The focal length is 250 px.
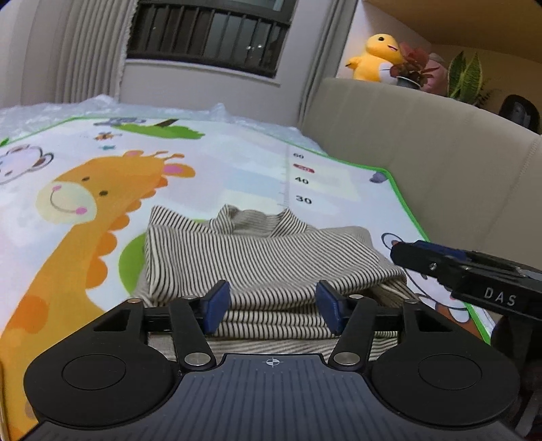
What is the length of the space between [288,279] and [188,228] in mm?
110

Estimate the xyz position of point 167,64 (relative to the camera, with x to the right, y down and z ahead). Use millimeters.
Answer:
(-801, -1232, 1547)

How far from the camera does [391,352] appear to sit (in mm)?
59

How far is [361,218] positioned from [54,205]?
51.0 centimetres

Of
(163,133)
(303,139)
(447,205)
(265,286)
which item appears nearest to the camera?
(265,286)

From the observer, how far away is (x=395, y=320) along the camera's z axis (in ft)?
0.281

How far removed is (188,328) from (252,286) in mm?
133

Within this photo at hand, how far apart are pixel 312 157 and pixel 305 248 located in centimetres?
53.2

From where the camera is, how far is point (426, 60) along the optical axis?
673 mm

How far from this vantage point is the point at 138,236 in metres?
0.255

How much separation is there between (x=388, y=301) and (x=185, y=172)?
1.214ft

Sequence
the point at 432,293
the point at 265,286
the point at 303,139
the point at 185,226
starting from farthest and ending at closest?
the point at 303,139 → the point at 432,293 → the point at 185,226 → the point at 265,286

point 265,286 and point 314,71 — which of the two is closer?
point 265,286

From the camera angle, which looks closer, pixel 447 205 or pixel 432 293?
pixel 432 293

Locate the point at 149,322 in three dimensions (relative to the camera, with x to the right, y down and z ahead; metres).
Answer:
(-0.047, 0.038, 0.084)

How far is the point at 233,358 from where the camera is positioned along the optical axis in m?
0.060

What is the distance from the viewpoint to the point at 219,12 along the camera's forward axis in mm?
1463

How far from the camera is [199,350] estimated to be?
0.209 feet

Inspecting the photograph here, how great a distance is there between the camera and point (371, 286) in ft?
0.738

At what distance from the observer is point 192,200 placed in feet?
1.153

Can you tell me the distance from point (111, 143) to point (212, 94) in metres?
1.525

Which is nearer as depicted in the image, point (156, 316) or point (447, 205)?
point (156, 316)

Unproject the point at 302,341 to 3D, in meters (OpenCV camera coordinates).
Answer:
(0.025, 0.097, 0.195)
